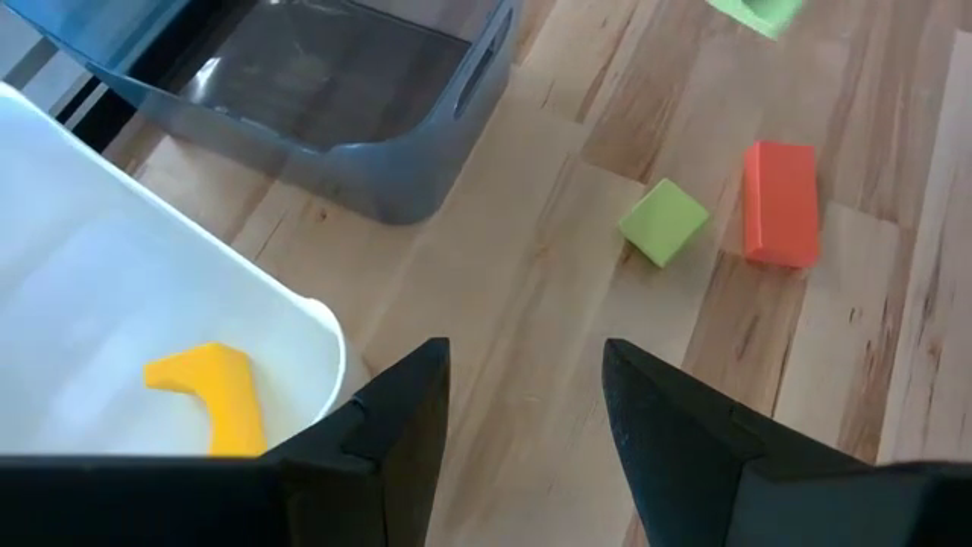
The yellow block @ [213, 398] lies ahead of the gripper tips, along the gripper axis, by 79 mm.
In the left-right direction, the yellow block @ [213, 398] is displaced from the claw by 127 mm to the left.
